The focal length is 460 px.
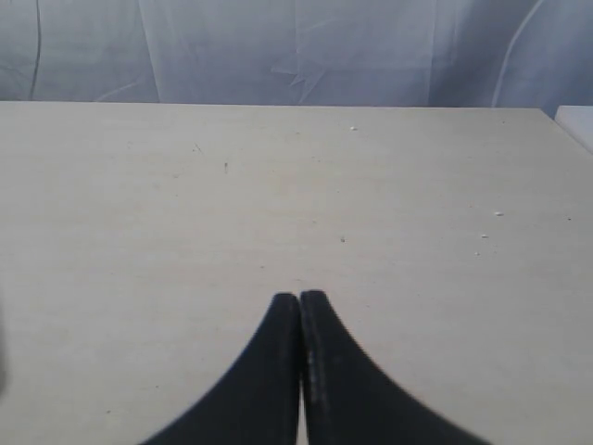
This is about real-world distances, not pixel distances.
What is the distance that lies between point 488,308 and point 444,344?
0.185ft

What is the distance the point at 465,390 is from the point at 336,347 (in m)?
0.254

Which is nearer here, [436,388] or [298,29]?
[436,388]

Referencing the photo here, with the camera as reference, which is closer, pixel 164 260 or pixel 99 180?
pixel 164 260

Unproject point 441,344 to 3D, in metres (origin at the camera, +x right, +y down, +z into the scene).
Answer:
(0.105, 0.101, 0.331)

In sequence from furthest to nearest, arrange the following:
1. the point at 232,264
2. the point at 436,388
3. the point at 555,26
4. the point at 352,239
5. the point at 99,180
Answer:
1. the point at 555,26
2. the point at 99,180
3. the point at 352,239
4. the point at 232,264
5. the point at 436,388

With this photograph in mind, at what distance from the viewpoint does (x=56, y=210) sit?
0.460 m

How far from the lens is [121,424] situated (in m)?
0.279

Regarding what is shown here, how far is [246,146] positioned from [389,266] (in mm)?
266

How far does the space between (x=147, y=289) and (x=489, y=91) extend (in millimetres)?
683

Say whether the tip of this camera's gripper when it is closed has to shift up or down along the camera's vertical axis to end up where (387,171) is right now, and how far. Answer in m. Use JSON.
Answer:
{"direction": "up", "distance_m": 0.071}

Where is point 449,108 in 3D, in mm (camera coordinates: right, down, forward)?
(233, -143, 691)

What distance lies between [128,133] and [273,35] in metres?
0.298

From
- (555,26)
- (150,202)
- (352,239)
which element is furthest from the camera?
(555,26)

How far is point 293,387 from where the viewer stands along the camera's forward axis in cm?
8.0

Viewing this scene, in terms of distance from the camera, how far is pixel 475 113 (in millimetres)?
679

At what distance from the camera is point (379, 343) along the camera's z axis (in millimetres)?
330

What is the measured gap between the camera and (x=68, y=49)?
2.575 ft

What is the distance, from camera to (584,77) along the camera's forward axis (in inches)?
31.05

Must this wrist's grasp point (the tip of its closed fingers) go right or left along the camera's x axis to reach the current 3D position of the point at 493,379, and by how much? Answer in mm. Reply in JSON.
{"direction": "right", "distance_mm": 131}

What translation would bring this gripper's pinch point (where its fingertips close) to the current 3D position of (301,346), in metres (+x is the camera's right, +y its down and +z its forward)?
(0.000, -0.003, -0.023)

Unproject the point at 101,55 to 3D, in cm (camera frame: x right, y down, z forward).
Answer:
(-33.0, -25.4, 78.6)

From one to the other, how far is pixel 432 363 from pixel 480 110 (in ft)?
1.589

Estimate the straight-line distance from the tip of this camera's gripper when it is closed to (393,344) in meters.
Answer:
0.231

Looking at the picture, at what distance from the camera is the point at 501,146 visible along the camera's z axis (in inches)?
23.21

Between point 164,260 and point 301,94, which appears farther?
point 301,94

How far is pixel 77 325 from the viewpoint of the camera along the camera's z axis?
341mm
